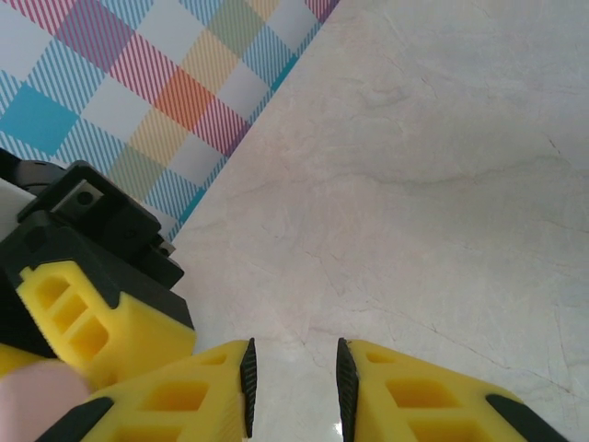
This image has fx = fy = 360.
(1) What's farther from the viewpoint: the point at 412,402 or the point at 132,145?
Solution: the point at 132,145
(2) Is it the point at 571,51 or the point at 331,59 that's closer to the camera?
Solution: the point at 571,51
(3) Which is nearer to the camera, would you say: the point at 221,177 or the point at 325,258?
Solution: the point at 325,258
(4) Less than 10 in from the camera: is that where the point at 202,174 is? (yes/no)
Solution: no
